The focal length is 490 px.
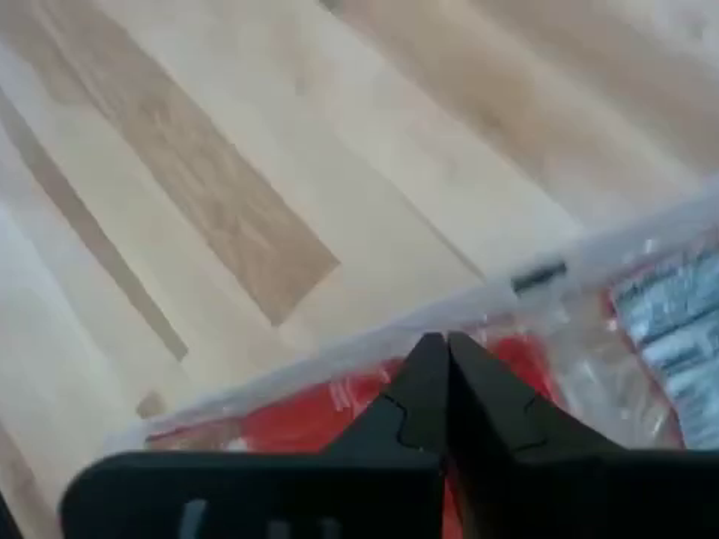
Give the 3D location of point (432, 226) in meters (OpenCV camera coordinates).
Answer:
(0.033, -0.019, 0.217)

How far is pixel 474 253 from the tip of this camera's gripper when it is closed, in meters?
0.11

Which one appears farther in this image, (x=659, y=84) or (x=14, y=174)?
(x=14, y=174)

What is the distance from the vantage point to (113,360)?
0.886ft

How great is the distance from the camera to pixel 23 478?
27.8cm

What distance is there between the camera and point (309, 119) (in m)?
0.25

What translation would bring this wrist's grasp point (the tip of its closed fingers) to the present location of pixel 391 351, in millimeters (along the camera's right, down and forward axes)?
(-5, 15, 100)

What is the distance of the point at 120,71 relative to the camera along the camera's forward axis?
12.12 inches

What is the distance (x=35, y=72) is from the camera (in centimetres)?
33.6

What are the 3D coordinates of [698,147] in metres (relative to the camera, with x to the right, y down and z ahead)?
(0.134, -0.048, 0.182)

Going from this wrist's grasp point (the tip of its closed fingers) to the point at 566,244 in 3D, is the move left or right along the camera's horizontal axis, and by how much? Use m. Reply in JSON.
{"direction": "right", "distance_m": 0.065}

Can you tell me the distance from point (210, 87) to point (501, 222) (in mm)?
181

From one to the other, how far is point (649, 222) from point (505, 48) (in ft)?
0.34

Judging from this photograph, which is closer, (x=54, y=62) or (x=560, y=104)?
(x=560, y=104)

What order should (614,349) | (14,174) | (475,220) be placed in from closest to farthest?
1. (614,349)
2. (475,220)
3. (14,174)

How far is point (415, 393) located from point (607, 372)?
129mm

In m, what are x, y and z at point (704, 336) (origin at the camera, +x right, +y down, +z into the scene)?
(0.124, 0.024, 0.164)

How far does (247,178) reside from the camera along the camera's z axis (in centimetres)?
25.9

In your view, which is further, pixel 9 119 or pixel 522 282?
pixel 9 119

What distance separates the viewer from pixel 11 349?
30.0 centimetres

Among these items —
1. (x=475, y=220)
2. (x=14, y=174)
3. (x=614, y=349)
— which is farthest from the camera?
(x=14, y=174)

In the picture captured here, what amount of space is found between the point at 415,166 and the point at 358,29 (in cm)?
8.3

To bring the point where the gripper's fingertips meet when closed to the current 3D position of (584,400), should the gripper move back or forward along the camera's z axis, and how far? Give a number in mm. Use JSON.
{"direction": "forward", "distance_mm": 64}

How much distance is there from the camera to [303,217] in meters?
0.24

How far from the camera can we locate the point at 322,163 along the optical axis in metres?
0.24

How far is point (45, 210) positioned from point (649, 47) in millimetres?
338

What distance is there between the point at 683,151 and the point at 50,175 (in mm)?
344
